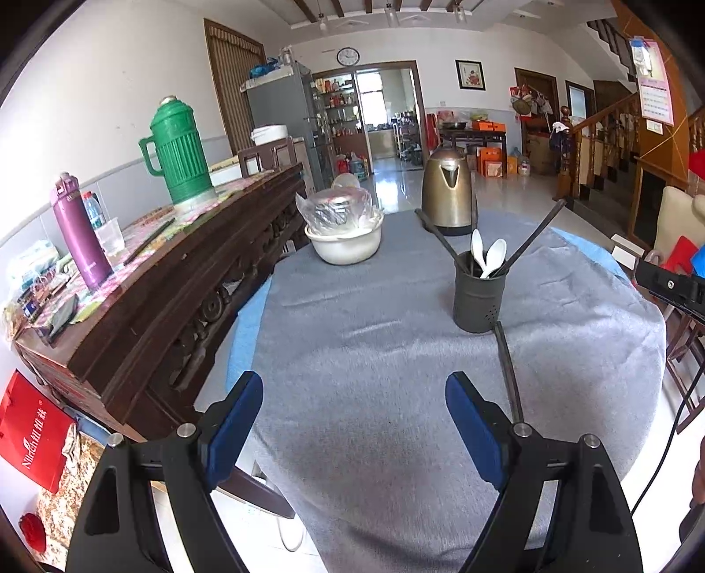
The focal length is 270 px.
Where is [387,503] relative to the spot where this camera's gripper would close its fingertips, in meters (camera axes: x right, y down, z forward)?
(0.035, 0.165, 0.082)

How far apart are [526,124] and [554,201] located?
2211 millimetres

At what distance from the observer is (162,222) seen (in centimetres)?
58.3

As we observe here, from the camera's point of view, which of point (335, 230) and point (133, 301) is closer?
point (133, 301)

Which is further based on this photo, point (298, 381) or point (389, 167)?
point (389, 167)

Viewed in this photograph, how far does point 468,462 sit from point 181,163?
0.79 metres

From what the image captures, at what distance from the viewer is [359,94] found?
351.1 cm

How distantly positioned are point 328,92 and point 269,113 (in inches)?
77.73

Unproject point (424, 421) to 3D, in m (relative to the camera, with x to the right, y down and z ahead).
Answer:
(0.083, 0.136, 0.282)

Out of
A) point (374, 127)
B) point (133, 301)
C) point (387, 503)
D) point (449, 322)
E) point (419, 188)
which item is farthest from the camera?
point (374, 127)

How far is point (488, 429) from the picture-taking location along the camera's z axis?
6.9 cm

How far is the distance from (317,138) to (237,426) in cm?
322.6

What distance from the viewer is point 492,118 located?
11.011ft

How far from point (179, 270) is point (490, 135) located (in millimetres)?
4274

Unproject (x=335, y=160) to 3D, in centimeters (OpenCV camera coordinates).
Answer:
(-24.3, -210.3, 361.8)

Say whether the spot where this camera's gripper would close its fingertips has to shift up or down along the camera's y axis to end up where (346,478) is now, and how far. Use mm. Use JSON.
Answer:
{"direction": "down", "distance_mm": 151}

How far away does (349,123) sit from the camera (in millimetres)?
3838

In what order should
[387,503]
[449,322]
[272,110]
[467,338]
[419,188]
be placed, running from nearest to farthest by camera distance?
[387,503], [467,338], [449,322], [272,110], [419,188]

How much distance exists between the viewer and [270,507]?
0.52 meters

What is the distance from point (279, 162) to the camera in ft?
4.90

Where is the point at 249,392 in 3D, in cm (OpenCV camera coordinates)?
(-4.0, 3.5, 9.6)

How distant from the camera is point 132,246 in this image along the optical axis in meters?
0.46

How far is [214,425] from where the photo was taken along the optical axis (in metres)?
0.07

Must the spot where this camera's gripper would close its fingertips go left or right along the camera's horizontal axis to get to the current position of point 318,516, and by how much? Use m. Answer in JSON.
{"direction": "left", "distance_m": 0.033}

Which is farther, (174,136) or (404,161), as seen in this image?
(404,161)

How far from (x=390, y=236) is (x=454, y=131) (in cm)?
376.9

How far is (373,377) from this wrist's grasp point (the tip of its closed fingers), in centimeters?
22.6
